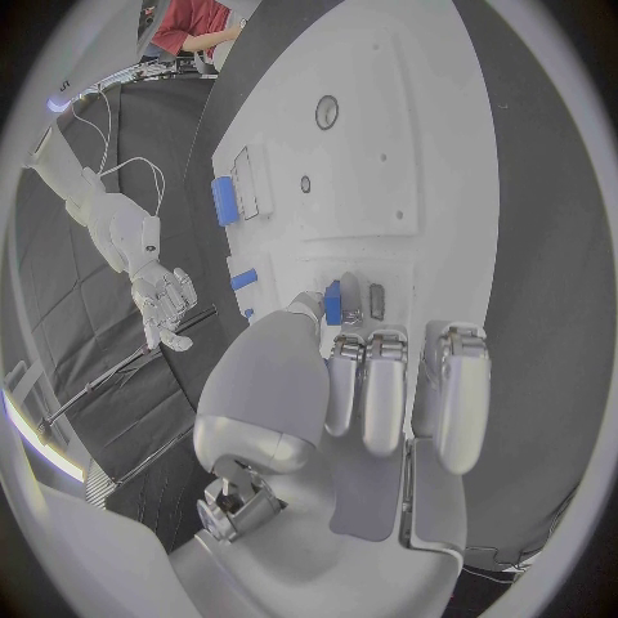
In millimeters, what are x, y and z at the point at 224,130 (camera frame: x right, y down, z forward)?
(-144, -241, 214)

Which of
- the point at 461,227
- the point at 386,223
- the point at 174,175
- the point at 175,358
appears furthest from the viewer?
the point at 175,358

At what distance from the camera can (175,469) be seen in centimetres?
68.0

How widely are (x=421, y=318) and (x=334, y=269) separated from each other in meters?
0.076

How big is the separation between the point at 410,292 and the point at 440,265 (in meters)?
0.025

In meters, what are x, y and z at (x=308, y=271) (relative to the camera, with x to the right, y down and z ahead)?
(-0.003, -0.032, 0.172)

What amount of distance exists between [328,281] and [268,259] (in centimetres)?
10.5

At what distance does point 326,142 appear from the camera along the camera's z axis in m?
0.104

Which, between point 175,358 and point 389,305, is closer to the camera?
point 389,305

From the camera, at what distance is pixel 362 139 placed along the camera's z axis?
88mm

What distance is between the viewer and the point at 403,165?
0.258 feet

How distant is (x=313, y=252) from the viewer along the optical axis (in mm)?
165

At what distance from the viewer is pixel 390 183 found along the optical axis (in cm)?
8.8

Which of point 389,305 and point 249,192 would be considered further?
point 249,192

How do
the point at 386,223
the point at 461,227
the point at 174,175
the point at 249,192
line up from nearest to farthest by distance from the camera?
1. the point at 461,227
2. the point at 386,223
3. the point at 249,192
4. the point at 174,175

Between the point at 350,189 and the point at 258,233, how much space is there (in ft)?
0.517

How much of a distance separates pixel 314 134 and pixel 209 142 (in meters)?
0.319

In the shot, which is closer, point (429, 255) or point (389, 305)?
point (429, 255)

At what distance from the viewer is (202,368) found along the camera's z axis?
92.8 cm

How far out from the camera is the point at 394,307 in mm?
115

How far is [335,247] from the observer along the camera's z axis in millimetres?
145

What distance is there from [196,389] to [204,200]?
0.959 m

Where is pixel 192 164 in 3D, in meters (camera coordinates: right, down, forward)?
(-0.355, -0.353, 0.388)
